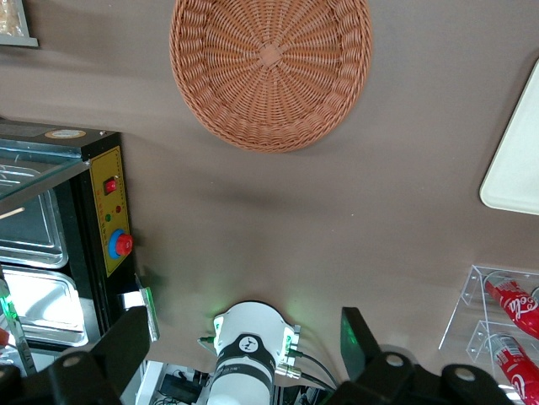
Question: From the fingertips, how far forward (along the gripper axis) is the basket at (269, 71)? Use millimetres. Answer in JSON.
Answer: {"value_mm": 398}

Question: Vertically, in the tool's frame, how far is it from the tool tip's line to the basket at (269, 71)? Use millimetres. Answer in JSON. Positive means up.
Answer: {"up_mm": 206}

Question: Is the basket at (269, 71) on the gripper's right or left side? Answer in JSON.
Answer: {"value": "right"}

